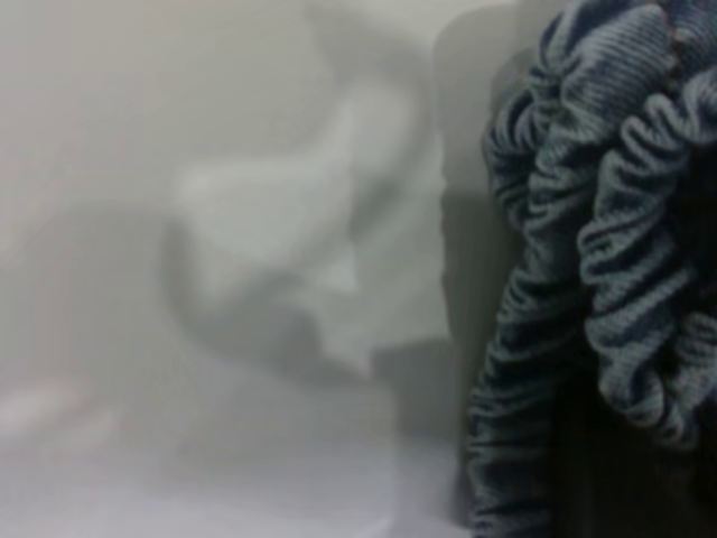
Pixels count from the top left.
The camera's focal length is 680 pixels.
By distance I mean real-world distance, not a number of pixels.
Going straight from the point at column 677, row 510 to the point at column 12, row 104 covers 9.5 cm.
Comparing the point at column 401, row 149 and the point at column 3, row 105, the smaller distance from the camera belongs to the point at column 3, row 105.
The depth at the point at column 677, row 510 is 8.6 cm.
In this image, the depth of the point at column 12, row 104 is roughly 8.2 cm.
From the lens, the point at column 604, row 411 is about 11.1 cm away.
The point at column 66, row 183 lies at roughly 8.7 cm from the camera.
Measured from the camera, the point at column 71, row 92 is 8.5 cm away.
